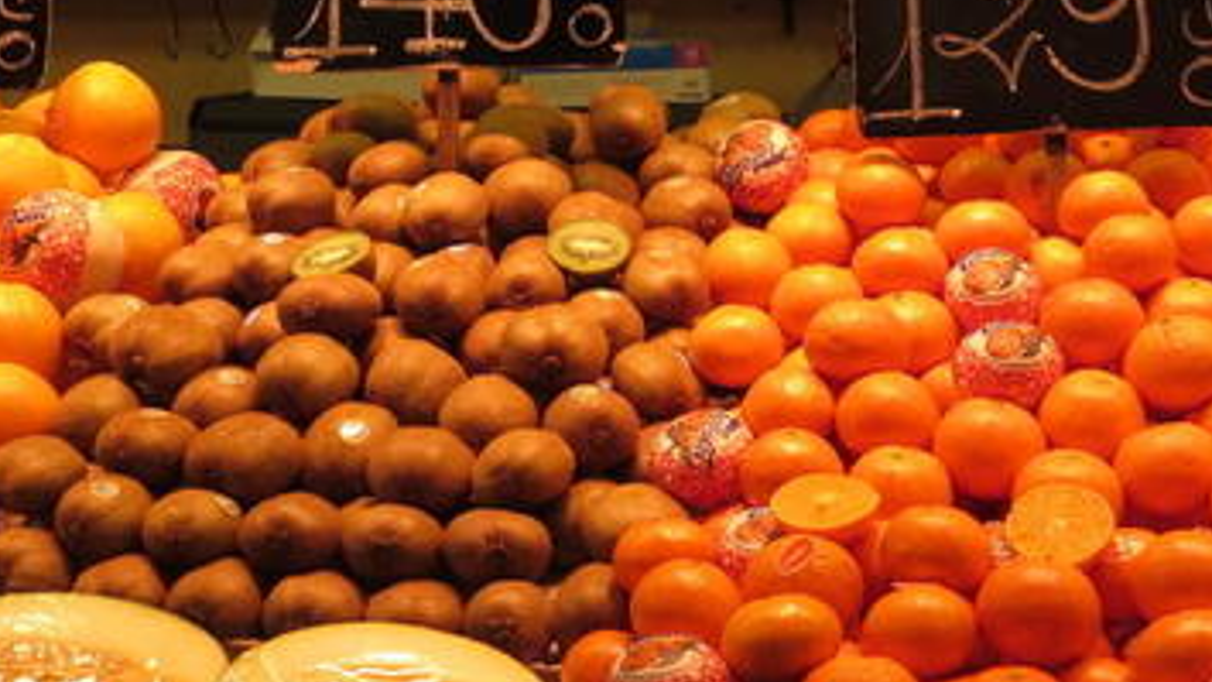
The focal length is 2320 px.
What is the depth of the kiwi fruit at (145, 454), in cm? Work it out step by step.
Edges: (98, 431), (183, 466)
Physical size ≈ 8.4 cm
Size in pixels = sqrt((183 - 98)^2 + (466 - 431)^2) = 92 px
Distance = focal length * physical size / size in pixels = 2320 * 8.4 / 92 = 211.8 cm
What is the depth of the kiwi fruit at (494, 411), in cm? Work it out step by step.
Edges: (439, 426), (525, 391)
Physical size ≈ 8.3 cm
Size in pixels = sqrt((525 - 439)^2 + (426 - 391)^2) = 93 px
Distance = focal length * physical size / size in pixels = 2320 * 8.3 / 93 = 207.1 cm
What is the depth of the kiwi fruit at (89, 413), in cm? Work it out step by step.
Edges: (58, 436), (122, 380)
Physical size ≈ 8.1 cm
Size in pixels = sqrt((122 - 58)^2 + (436 - 380)^2) = 85 px
Distance = focal length * physical size / size in pixels = 2320 * 8.1 / 85 = 221.1 cm
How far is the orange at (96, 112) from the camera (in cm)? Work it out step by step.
Edges: (42, 120), (165, 120)
Physical size ≈ 14.2 cm
Size in pixels = 165 - 42 = 123 px
Distance = focal length * physical size / size in pixels = 2320 * 14.2 / 123 = 267.8 cm
